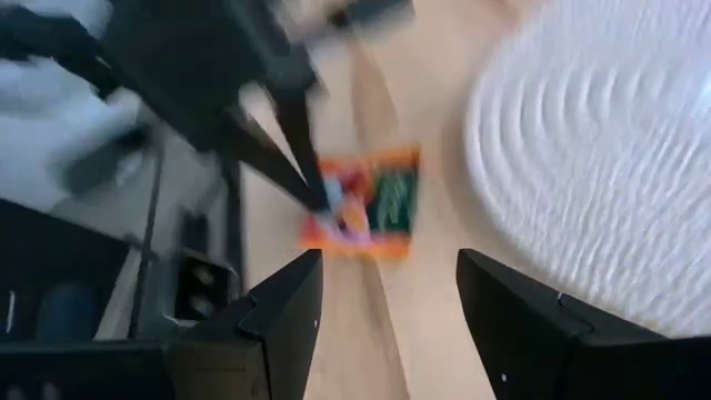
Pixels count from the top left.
- Say which is more distant from the camera: the point at (424, 343) or the point at (399, 30).
= point at (399, 30)
- In this picture, how far from the camera is the point at (317, 186), in cm?
= 21.7
- how far is the point at (424, 343) from the point at (496, 160) in real life
Measure in cm.
= 9.6
- The point at (317, 186) and the point at (472, 118): distance, in cm?
= 9.8
